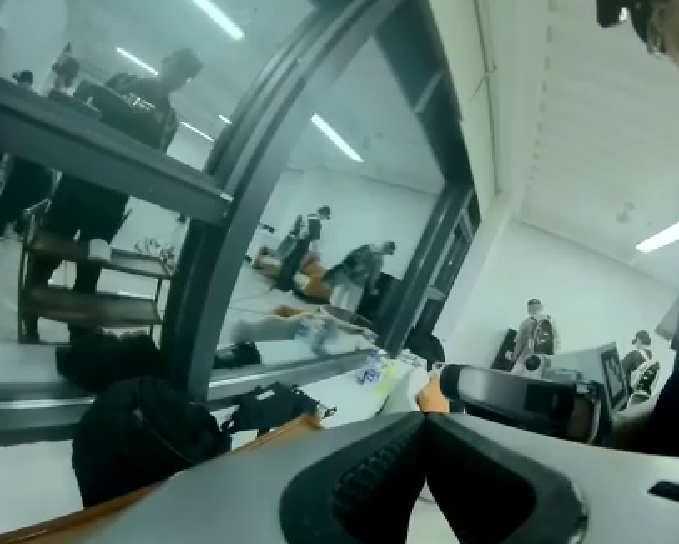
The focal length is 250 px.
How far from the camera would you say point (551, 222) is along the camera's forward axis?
2791mm

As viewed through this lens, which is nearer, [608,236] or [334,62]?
[334,62]

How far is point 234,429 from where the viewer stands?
783 mm

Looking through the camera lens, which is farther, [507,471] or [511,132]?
[511,132]

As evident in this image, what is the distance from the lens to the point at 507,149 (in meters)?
1.862

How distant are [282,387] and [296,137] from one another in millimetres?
892

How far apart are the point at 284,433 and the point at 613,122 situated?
2665 mm

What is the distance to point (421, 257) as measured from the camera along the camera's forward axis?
208.3cm

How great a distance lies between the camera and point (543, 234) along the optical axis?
9.553 feet

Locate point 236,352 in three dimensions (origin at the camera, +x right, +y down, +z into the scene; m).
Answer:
(-0.481, 0.355, 1.136)

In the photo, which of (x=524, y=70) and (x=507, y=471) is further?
(x=524, y=70)

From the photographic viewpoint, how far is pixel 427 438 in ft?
0.286

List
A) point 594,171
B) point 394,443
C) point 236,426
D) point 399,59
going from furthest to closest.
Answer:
point 594,171, point 399,59, point 236,426, point 394,443

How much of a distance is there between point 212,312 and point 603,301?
4218 mm

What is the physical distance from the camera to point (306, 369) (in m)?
1.268

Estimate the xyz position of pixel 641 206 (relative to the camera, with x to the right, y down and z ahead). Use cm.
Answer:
(298.2, -79.9, 136.2)

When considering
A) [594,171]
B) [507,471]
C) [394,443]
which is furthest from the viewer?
[594,171]

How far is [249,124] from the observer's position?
62.5 cm

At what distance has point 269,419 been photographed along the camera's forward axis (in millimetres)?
869

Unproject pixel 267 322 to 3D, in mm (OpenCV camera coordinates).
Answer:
(-505, 344, 1779)

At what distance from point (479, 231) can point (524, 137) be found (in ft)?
4.153

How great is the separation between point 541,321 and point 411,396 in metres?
2.476

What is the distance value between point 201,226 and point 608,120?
258.4 cm
